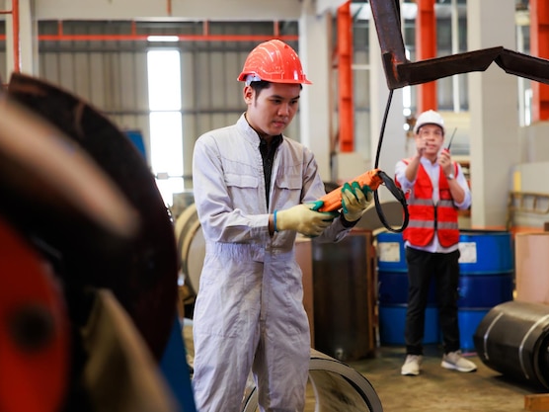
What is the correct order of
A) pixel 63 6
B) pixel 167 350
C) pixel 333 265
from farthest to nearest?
1. pixel 63 6
2. pixel 333 265
3. pixel 167 350

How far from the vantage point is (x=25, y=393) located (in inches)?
25.7

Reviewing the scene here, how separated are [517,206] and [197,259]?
3.76 m

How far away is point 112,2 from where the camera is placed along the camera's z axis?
428 inches

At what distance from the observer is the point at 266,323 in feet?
7.43

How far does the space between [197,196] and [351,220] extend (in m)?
0.50

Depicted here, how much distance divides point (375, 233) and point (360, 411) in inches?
120

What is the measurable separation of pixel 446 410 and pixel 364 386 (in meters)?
1.43

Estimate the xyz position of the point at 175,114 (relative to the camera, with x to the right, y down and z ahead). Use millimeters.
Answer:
(-2305, -2133, 16947)

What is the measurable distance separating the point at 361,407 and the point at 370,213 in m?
3.94

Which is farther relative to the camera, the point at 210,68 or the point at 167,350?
the point at 210,68

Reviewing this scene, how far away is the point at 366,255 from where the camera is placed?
544 cm

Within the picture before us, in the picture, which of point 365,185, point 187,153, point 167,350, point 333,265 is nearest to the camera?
point 167,350

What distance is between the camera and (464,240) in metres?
5.41

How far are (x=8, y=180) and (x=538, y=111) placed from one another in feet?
28.2

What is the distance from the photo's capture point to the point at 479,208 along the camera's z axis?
7928 millimetres

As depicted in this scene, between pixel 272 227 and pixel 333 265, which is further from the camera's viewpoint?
pixel 333 265

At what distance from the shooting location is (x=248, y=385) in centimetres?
305

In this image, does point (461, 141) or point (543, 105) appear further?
point (461, 141)

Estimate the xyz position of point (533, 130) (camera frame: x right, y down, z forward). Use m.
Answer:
(2.91, -0.84, 8.18)

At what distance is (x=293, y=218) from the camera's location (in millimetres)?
2162

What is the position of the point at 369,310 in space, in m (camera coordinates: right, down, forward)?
(0.71, 0.78, 5.40)

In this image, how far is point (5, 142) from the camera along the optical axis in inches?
25.9
